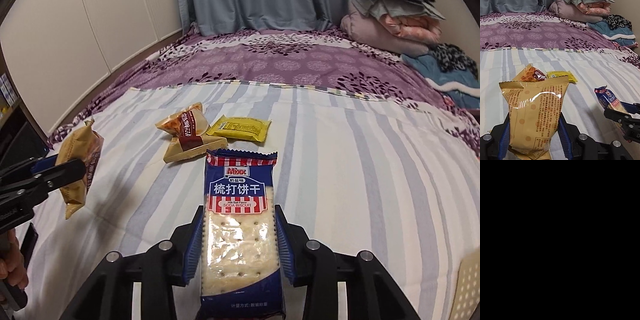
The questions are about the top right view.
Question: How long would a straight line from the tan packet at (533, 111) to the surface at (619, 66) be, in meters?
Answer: 0.546 meters

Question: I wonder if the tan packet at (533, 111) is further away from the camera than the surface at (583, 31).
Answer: No

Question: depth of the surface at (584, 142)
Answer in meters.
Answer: 0.072 meters

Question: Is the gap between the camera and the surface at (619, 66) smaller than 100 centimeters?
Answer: Yes

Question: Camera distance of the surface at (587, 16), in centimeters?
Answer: 117.5 centimeters

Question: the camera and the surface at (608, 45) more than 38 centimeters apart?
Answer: Yes

